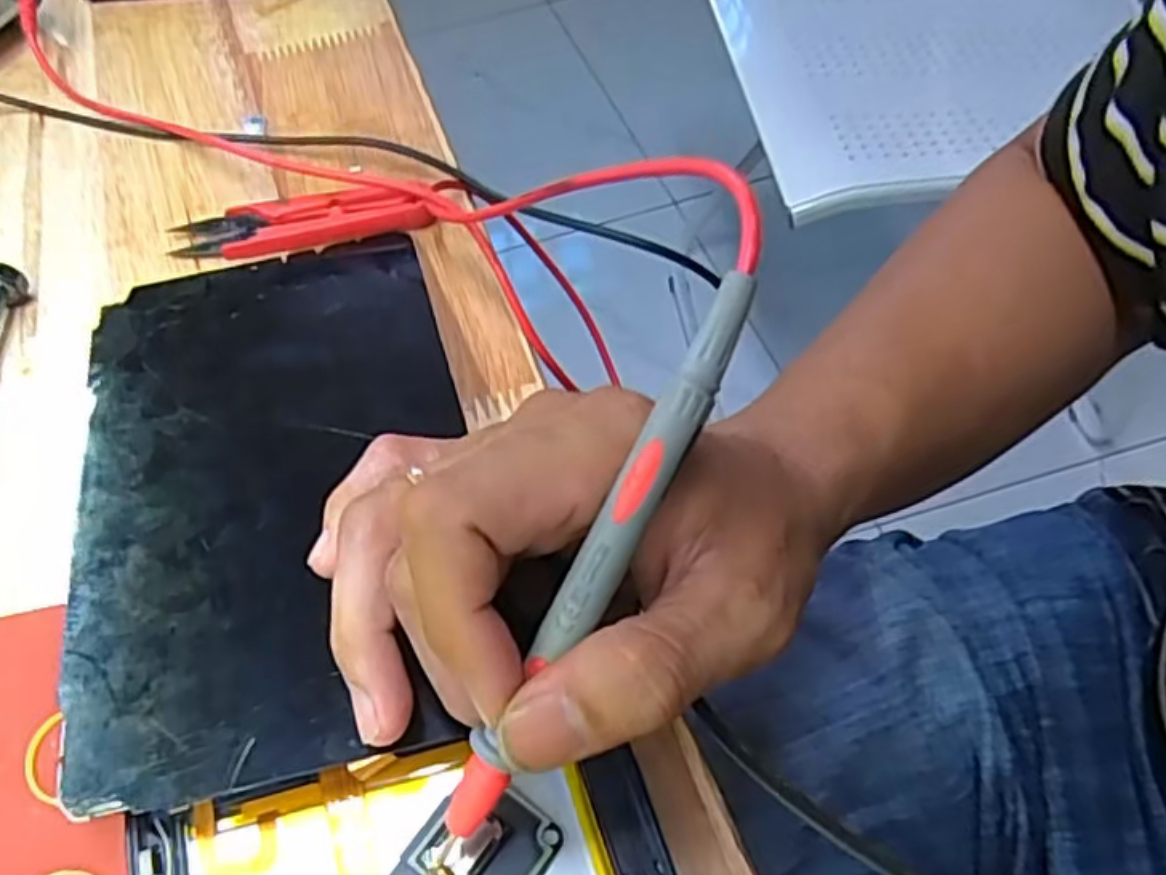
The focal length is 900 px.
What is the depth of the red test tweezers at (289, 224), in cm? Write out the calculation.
Opposite edges: (176, 249), (426, 203)
Real size across the view ≈ 9.7 cm
Apparent size = √((426 - 176)² + (249 - 203)²) = 254 px
Distance from the camera = focal length × real size / apparent size = 900 × 9.7 / 254 = 34.4 cm
